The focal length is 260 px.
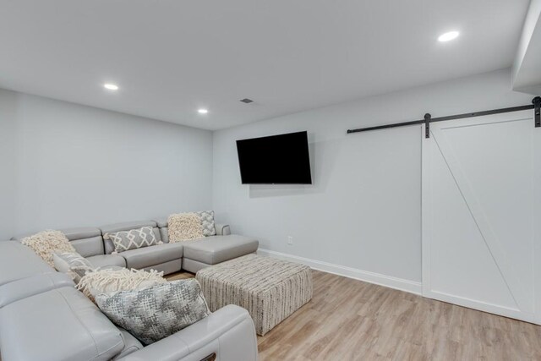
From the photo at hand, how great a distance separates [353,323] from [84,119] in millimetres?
4267

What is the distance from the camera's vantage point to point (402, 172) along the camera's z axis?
3.16 m

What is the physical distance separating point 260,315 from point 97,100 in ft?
11.1

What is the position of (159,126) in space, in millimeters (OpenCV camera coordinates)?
(-1965, -956, 4582)

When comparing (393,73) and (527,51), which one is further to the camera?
(393,73)

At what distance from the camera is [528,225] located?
2.43 metres

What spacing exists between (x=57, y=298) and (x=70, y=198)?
2817 millimetres

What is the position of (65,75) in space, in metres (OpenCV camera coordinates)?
(-2.12, -1.08, 2.68)

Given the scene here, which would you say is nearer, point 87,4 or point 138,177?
point 87,4

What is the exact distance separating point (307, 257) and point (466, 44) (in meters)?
3.18

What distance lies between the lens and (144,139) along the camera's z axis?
4.36 m

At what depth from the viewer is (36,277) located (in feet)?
5.38

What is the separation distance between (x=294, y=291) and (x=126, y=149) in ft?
11.0

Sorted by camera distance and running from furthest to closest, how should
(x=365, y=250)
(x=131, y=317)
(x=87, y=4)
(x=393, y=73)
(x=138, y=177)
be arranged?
(x=138, y=177)
(x=365, y=250)
(x=393, y=73)
(x=87, y=4)
(x=131, y=317)

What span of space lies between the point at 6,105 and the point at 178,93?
2006 mm

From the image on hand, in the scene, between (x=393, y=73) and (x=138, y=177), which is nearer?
(x=393, y=73)

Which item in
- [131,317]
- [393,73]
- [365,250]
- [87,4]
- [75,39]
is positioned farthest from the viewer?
[365,250]

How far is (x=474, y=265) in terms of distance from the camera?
2680 mm

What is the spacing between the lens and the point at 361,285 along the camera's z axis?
11.0ft

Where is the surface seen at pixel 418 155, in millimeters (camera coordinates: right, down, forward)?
(1738, -289, 3055)

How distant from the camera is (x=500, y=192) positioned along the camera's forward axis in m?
2.56

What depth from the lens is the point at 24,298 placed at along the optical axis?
1.38 meters

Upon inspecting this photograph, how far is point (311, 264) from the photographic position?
3980 millimetres
